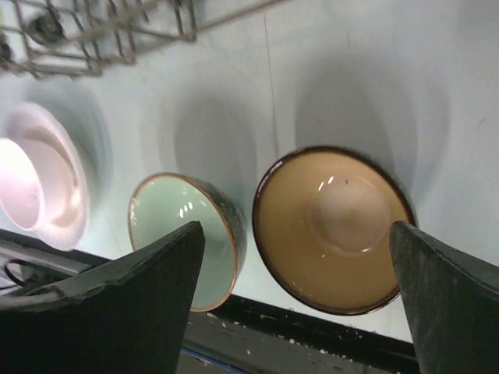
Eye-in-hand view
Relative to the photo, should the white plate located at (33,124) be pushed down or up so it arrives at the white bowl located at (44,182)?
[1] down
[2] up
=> [1] down
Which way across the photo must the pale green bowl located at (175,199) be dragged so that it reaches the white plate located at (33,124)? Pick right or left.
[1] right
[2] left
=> [2] left
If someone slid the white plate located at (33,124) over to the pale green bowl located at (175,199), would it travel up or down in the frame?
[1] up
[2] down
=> [2] down
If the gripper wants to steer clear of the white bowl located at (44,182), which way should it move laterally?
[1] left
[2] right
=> [2] right
